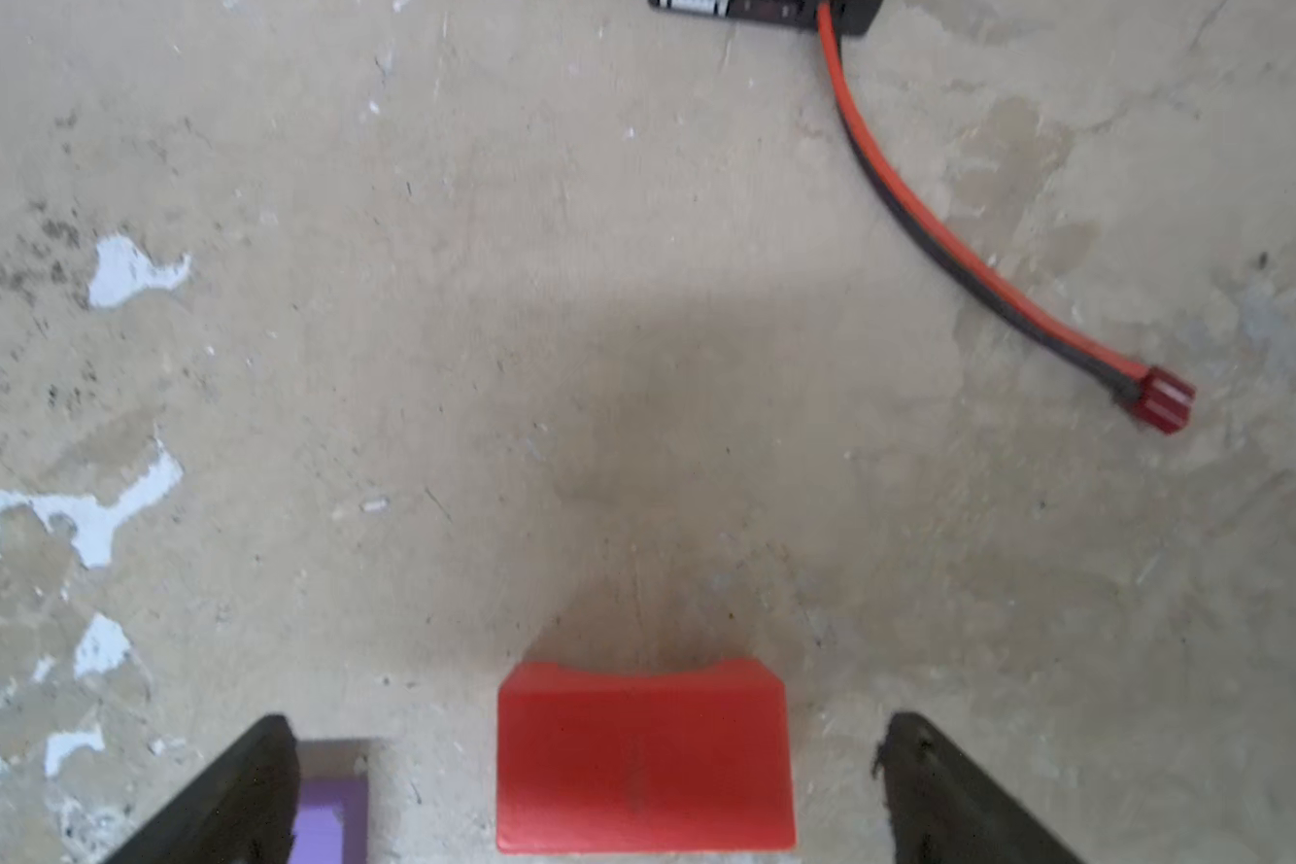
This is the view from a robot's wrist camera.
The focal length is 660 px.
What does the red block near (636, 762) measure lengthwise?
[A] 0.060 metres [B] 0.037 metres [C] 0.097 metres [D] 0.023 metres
[A]
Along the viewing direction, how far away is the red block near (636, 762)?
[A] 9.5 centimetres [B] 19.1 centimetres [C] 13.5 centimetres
[C]
